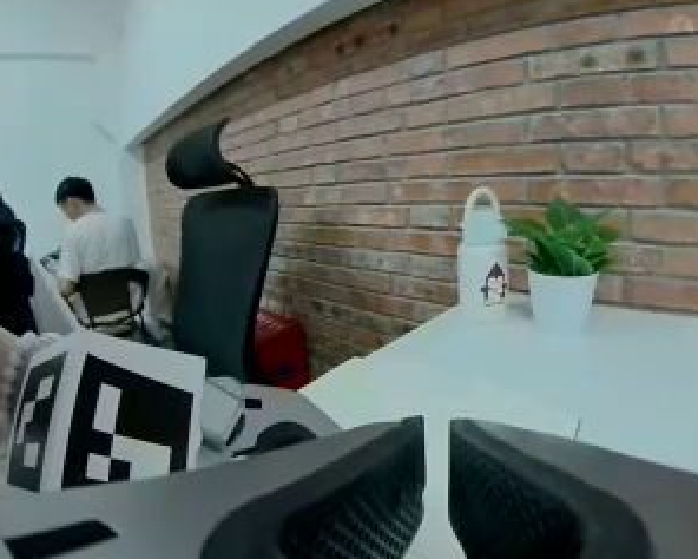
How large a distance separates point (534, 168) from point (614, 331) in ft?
1.12

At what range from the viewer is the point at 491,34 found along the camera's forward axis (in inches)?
23.32

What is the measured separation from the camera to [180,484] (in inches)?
2.84

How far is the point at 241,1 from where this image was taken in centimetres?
101.3

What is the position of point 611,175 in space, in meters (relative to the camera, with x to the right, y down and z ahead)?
(0.455, -0.179, 0.496)

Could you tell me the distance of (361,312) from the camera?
3.533 ft

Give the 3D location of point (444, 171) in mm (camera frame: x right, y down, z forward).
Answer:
(210, -244, 754)

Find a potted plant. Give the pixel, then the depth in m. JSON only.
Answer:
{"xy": [564, 265], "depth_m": 0.451}

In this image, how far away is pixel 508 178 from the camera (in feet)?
2.12

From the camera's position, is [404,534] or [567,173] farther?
[567,173]

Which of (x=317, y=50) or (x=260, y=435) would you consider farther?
(x=317, y=50)

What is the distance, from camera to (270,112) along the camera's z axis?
1.23 meters

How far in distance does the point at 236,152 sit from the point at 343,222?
72.1cm

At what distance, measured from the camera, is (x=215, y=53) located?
1.19 metres

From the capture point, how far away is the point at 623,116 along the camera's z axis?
45.5cm

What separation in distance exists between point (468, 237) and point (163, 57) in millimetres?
1948

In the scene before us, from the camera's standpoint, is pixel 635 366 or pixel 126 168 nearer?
pixel 635 366

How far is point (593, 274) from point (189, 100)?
180.0cm
